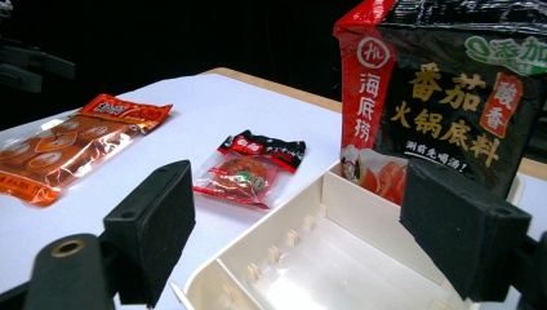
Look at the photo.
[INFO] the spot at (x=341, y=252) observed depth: 0.261 metres
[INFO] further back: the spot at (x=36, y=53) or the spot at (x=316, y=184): The spot at (x=36, y=53)
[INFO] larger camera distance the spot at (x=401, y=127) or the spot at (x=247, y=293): The spot at (x=401, y=127)
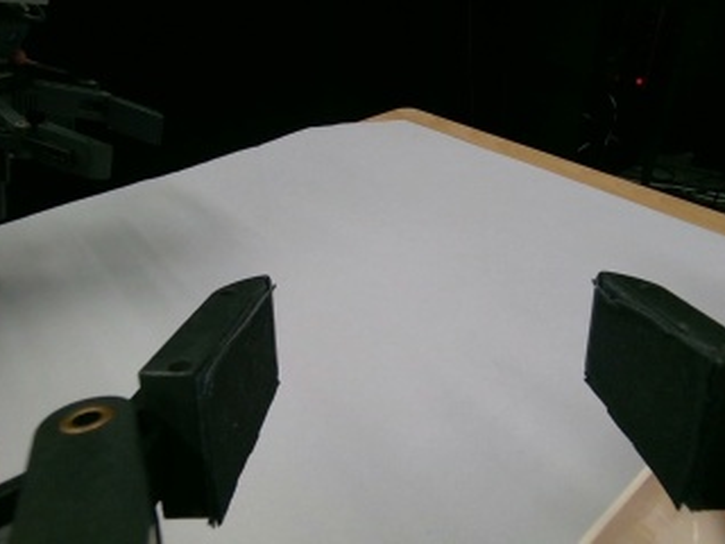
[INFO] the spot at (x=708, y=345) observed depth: 0.065 metres
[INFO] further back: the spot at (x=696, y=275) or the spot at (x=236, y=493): The spot at (x=696, y=275)
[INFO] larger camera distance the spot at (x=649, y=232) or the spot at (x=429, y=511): The spot at (x=649, y=232)
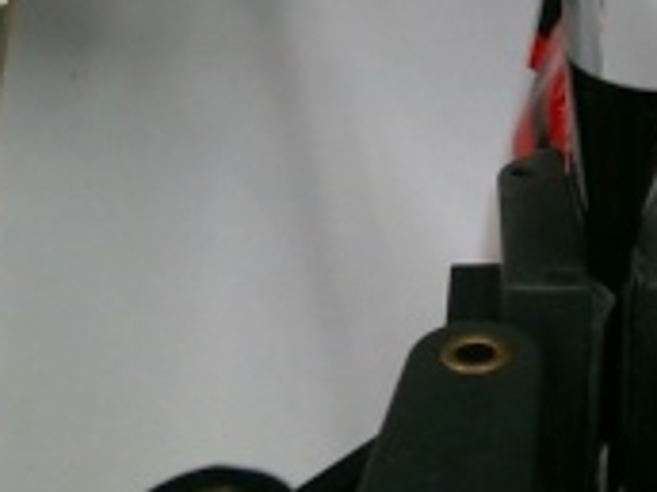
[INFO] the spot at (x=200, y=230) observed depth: 0.274 metres
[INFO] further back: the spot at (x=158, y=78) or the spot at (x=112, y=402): The spot at (x=158, y=78)
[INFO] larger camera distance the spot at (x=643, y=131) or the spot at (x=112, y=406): The spot at (x=112, y=406)
